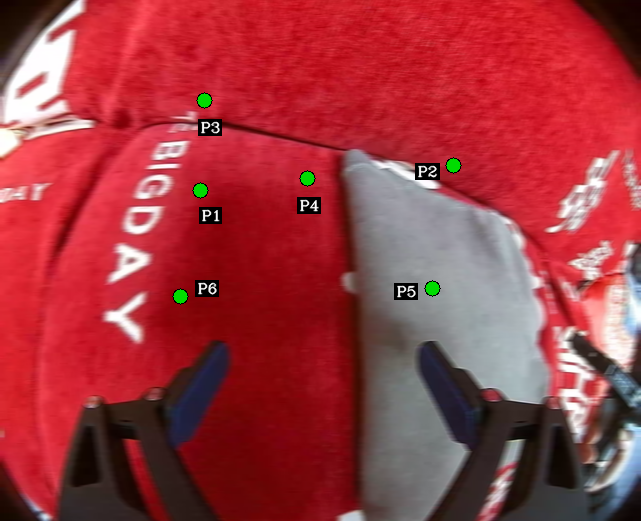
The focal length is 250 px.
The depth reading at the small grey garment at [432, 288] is 0.155 m.
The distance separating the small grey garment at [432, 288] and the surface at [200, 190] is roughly 0.186 m.
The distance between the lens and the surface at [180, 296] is 0.136 m.
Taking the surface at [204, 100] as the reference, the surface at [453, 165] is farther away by 0.051 m.
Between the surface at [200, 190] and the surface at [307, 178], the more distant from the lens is the surface at [307, 178].
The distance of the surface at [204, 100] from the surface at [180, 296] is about 0.165 m.
